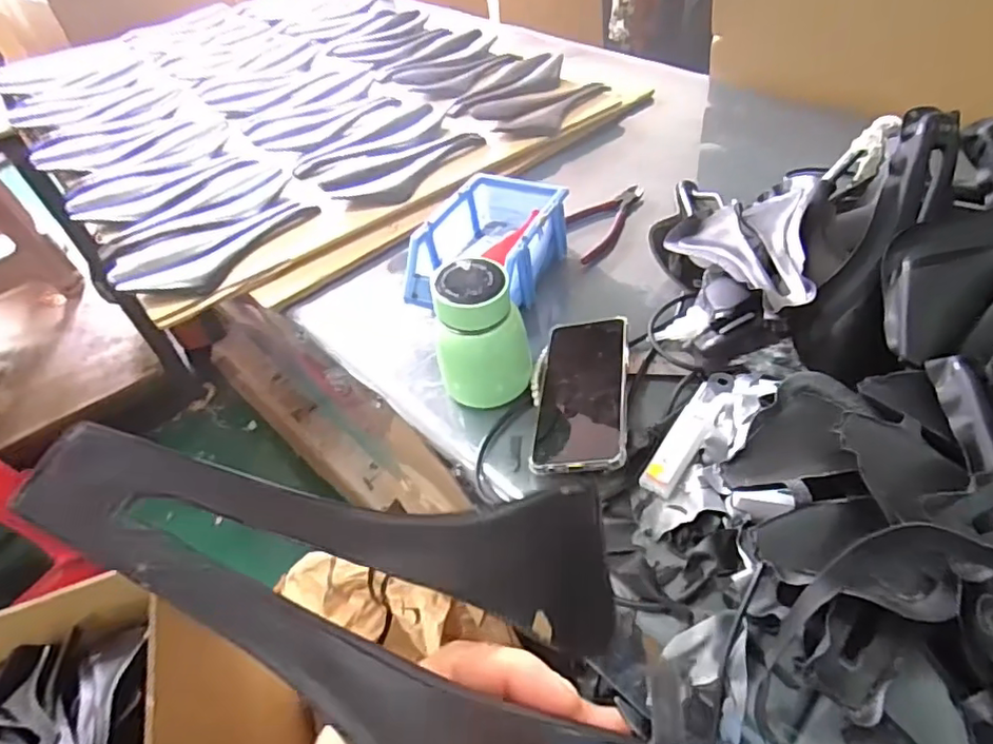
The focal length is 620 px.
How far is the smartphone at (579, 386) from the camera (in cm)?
53.2
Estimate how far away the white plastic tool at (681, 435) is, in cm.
50.4
